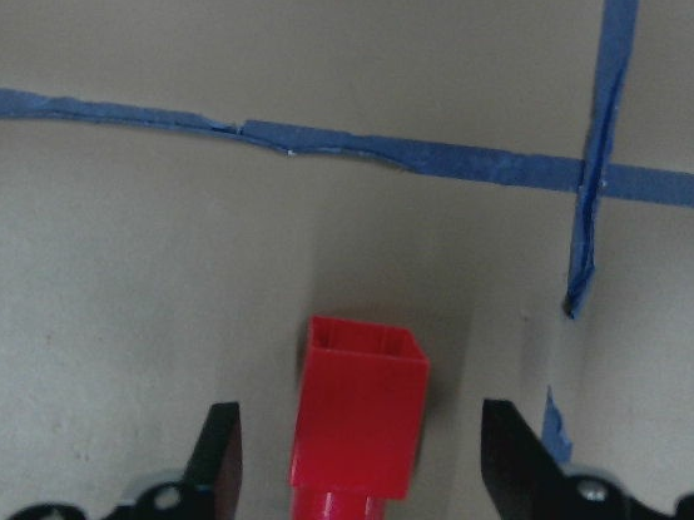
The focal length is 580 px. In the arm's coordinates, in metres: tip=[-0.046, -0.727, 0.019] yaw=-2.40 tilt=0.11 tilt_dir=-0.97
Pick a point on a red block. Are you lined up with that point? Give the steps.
Red block: at (361, 421)
Going straight down, the gripper lands at: (359, 429)
Offset right in the image: about 0.000 m
Offset up in the image: about 0.006 m
Image right, in the arm's axes = (cos(yaw), sin(yaw)) = (cos(-2.40), sin(-2.40)) = (-0.737, -0.675)
Image up, in the arm's axes = (-sin(yaw), cos(yaw)) = (0.675, -0.737)
Move = offset right * image right + offset up * image up = 0.000 * (-0.737, -0.675) + 0.006 * (0.675, -0.737) = (0.004, -0.004) m
Goal = tip + move = (-0.046, -0.727) + (0.004, -0.004) = (-0.042, -0.731) m
Length of the move = sqrt(0.004^2 + (-0.004)^2) = 0.006 m
Lined up (within 0.02 m)? 0.006 < 0.02, so yes
